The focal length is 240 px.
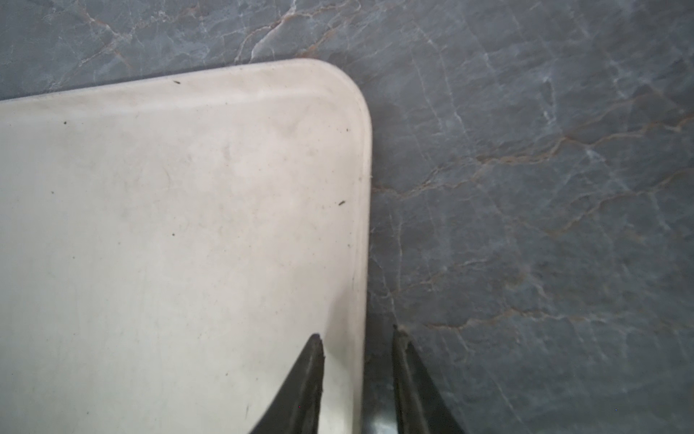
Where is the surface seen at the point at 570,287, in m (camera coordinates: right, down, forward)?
(0.073, 0.025, 0.084)

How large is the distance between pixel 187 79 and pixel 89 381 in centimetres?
15.7

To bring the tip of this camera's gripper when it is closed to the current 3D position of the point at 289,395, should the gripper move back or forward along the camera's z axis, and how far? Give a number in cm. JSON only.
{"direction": "back", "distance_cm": 3.0}

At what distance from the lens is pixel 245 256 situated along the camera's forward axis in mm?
115

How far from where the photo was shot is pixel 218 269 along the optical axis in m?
0.117

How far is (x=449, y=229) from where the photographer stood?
0.311 ft

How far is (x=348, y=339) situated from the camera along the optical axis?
0.099 meters

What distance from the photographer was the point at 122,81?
152 millimetres

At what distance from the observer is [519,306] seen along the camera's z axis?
87 millimetres

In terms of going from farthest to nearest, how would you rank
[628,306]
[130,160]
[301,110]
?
[130,160], [301,110], [628,306]

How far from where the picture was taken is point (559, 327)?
0.274ft

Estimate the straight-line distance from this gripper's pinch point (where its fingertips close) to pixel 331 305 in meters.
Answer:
0.018

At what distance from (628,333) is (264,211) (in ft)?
0.461

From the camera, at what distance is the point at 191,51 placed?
141 millimetres

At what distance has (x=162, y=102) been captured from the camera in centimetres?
13.4

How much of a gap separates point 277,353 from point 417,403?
2.68 inches

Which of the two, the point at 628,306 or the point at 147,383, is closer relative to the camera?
the point at 628,306

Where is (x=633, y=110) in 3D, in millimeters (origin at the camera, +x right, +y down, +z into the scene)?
(97, -32, 86)

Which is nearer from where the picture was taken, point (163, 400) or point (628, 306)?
point (628, 306)

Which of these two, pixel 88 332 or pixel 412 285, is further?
pixel 88 332

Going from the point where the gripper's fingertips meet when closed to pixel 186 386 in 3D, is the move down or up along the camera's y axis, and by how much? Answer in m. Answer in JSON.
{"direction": "down", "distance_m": 0.028}

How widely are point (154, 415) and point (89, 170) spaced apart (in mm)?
132

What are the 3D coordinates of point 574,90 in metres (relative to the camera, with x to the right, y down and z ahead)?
(0.080, -0.041, 0.090)

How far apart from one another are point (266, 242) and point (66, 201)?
138 mm

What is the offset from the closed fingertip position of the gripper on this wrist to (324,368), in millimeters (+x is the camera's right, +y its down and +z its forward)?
(-12, 11, 6)

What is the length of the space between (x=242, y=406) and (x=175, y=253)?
0.075 m

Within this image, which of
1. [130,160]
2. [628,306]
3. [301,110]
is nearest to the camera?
[628,306]
